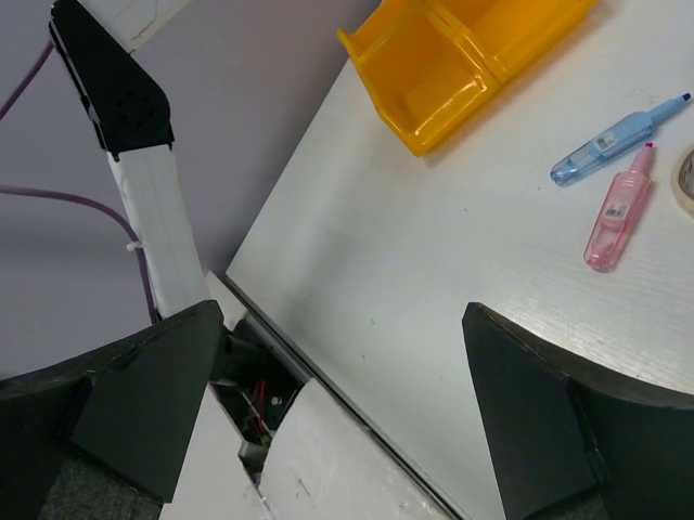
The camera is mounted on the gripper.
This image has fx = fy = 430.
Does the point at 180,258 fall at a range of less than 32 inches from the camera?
yes
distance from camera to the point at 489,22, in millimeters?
around 550 millimeters
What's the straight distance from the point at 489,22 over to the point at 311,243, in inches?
around 15 inches
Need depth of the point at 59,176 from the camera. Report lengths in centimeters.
around 62 centimeters
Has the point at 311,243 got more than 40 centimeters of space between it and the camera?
yes
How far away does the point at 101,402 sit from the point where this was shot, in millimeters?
around 81 millimeters
